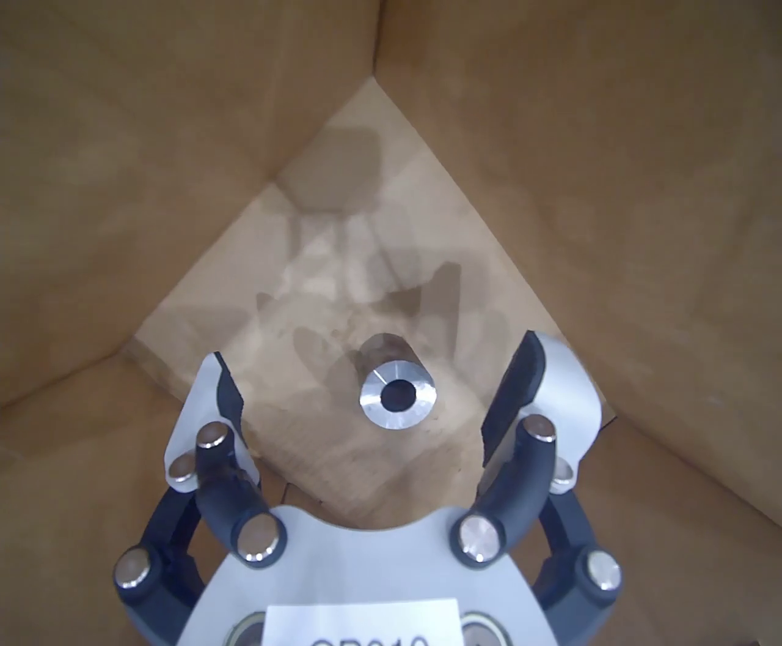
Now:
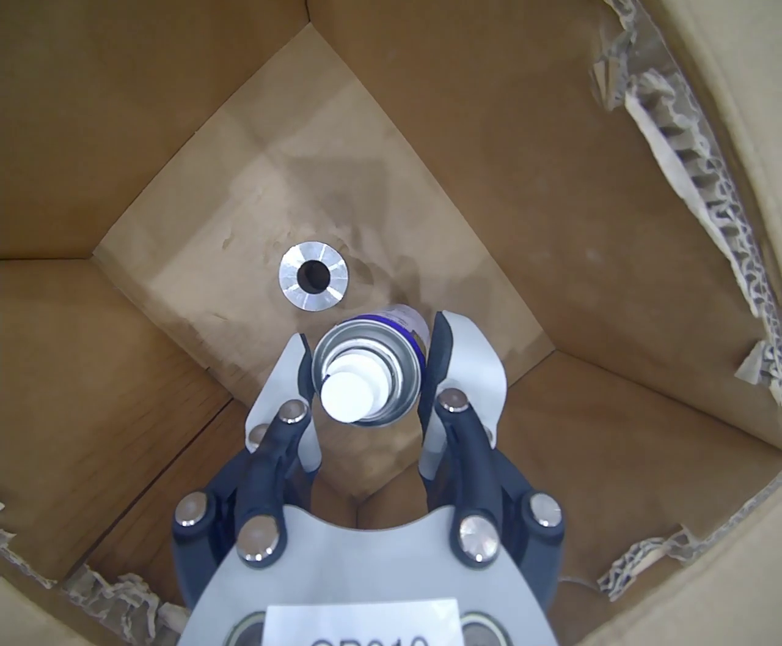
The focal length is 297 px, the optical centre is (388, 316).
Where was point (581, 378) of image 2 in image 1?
[651, 465]
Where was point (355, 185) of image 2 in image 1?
[423, 267]
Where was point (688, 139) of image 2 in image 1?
out of view
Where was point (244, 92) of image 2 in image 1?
[298, 164]
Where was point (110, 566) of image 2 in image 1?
out of view
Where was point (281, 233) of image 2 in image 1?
[341, 320]
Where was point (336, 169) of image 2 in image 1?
[403, 251]
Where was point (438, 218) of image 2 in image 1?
[511, 299]
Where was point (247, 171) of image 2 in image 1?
[303, 255]
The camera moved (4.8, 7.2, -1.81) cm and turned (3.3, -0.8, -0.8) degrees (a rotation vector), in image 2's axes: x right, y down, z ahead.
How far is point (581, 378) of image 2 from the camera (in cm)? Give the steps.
In image 1: (651, 465)
Lens distortion: too large to triangulate
Depth by eye: about 20.1 cm
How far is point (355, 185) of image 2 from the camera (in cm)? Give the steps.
In image 1: (423, 267)
Lens distortion: small
Without the rotation = (423, 267) rotated by (-3.3, 0.8, 0.8) degrees = (427, 285)
Shift in y = 285 - 185 = 100 px
Pixels from centre = 285 - 316 = -31 px
Depth = (focal length * move down - pixels from centre * move ahead) / shift = (297 * 7.2 - (-31) * (-1.81)) / 100 = (2138.4 - 56.11) / 100 = 2082.29 / 100 = 20.8 cm
